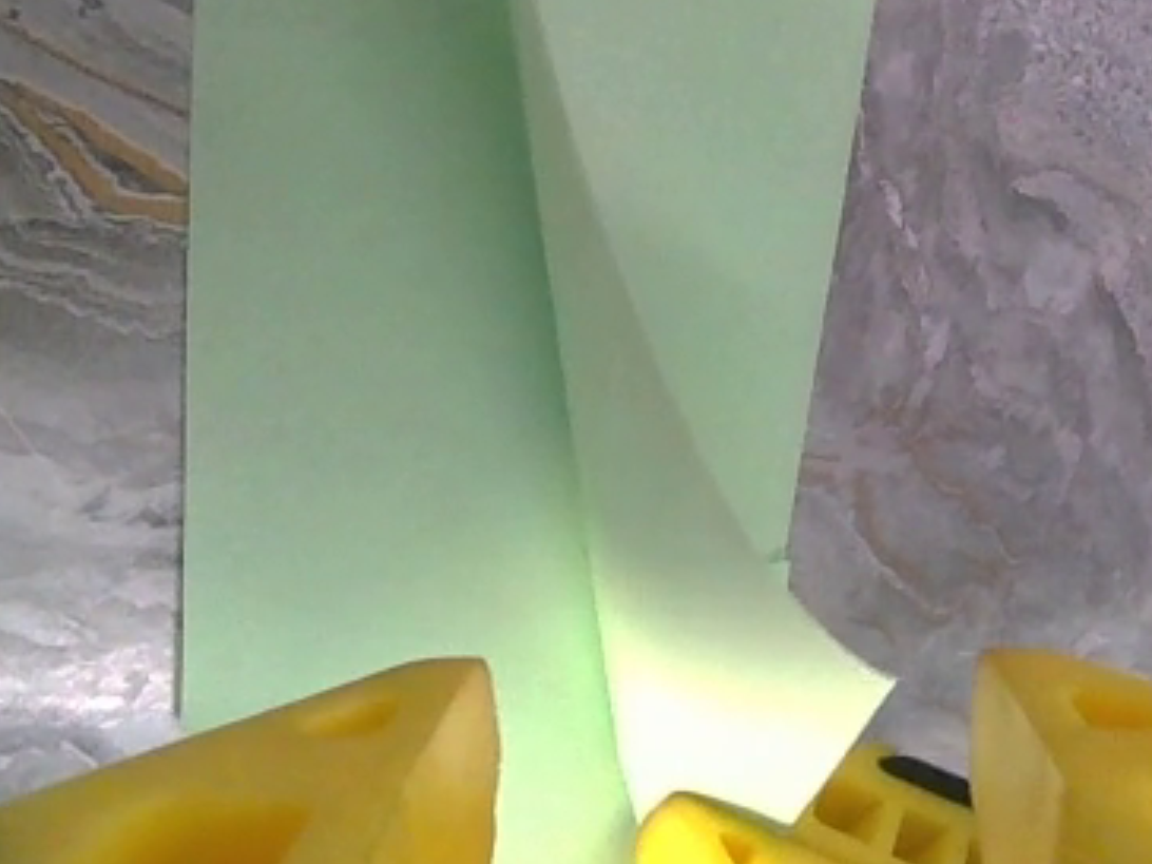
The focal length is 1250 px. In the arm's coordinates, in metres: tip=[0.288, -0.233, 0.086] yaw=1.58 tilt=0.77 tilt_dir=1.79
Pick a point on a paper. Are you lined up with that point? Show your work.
Paper: at (441, 314)
Where the gripper would land if it went straight down: (299, 421)
Gap right in the picture ≈ 0.019 m
Gap up in the picture ≈ 0.009 m
Picture right, in the arm's axes = (cos(yaw), sin(yaw)) = (cos(1.58), sin(1.58)) = (-0.009, 1.000)
Picture up, in the arm's axes = (-sin(yaw), cos(yaw)) = (-1.000, -0.009)
Move = gap right * picture right + gap up * picture up = 0.019 * (-0.009, 1.000) + 0.009 * (-1.000, -0.009) = (-0.009, 0.019) m
Goal = tip + move = (0.288, -0.233) + (-0.009, 0.019) = (0.279, -0.214) m
Length of the move = sqrt((-0.009)^2 + 0.019^2) = 0.021 m
Lined up (within 0.02 m)? 0.021 >= 0.02, so no
